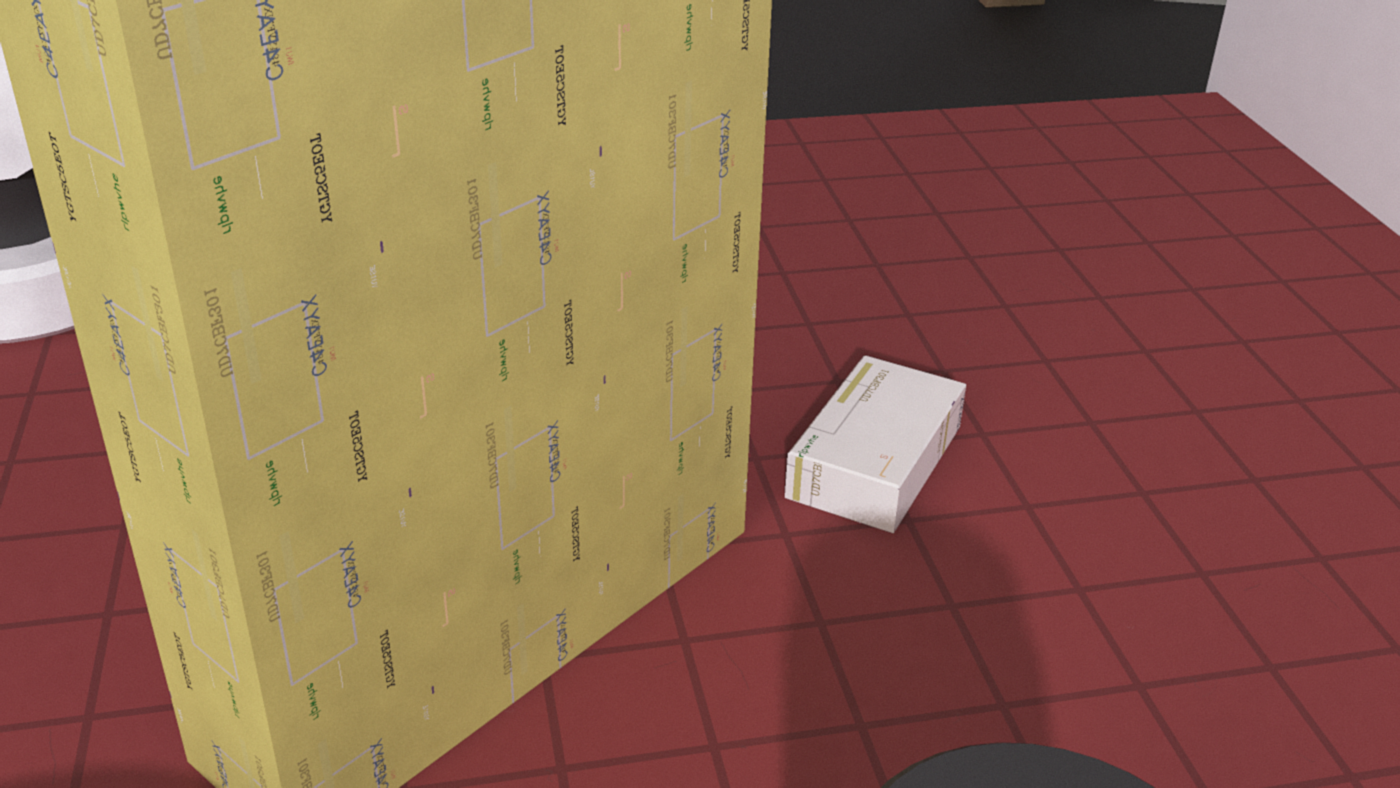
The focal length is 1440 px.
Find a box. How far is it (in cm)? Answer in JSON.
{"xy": [875, 443], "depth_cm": 54.0}
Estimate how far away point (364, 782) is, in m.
0.415
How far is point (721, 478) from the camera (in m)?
0.502
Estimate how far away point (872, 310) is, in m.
0.664
